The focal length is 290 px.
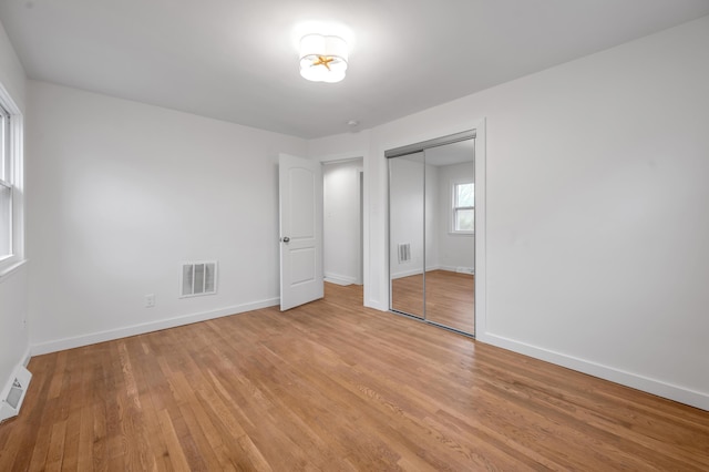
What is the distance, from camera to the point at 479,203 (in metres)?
2.88

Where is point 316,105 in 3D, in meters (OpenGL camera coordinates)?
(-0.41, 1.41, -3.15)

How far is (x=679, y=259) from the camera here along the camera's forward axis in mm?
1908

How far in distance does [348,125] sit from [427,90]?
1269mm

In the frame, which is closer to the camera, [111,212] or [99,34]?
[99,34]

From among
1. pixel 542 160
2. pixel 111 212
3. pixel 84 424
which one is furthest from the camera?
pixel 111 212

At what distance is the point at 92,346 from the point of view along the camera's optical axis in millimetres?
2783

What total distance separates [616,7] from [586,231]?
1.44 meters

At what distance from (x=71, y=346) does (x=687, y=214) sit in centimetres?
503

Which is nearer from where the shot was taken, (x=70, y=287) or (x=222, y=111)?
(x=70, y=287)

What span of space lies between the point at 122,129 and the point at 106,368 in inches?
89.8

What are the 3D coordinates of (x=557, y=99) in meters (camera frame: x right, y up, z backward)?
(1.66, 1.12, -2.38)

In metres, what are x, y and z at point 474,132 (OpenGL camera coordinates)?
(1.20, 1.03, -2.89)

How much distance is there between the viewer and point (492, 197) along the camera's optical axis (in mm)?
2787

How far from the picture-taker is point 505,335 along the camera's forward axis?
2723 millimetres

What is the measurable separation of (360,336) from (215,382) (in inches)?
55.3

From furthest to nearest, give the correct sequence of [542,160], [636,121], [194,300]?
[194,300]
[542,160]
[636,121]

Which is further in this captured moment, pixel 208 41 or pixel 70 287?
pixel 70 287

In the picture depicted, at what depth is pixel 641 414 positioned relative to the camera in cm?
178

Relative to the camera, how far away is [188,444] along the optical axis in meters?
1.56

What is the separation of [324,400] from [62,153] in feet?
10.5

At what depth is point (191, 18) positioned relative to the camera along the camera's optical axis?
5.86ft

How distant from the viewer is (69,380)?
218 cm
